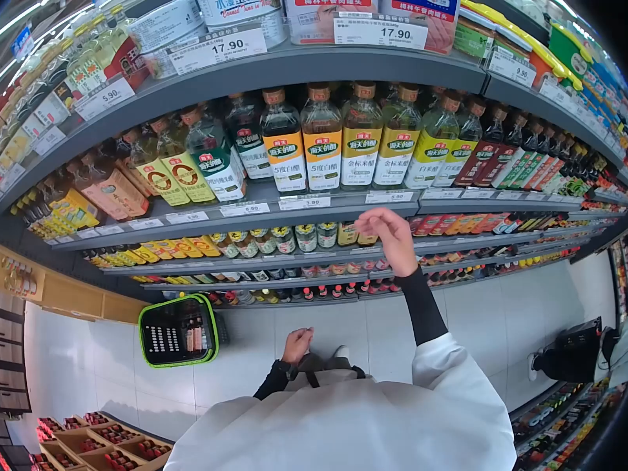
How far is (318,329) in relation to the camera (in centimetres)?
133.4

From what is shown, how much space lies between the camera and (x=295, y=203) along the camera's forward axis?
0.468 m

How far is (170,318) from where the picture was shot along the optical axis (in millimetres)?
1361

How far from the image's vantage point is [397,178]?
0.457m

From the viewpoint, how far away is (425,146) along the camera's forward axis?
1.206ft

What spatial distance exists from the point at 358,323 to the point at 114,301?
1.447 m

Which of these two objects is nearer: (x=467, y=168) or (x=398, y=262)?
(x=398, y=262)

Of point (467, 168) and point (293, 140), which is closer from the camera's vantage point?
point (293, 140)

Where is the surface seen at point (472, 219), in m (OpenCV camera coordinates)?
(0.528, -0.057, 0.674)

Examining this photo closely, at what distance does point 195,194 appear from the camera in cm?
45.4

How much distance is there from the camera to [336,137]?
1.181 ft

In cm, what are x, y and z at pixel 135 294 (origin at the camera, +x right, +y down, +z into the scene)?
(-104.7, 34.3, 109.9)

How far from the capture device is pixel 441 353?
0.354 m

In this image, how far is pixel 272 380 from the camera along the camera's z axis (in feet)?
1.593

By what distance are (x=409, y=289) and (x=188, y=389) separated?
166.7 centimetres

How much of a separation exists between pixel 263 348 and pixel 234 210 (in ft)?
3.837

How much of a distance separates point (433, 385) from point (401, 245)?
0.259 metres

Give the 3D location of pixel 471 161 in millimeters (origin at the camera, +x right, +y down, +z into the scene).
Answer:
(332, -154, 406)

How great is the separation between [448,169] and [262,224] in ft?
1.534

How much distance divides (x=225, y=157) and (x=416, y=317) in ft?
1.479
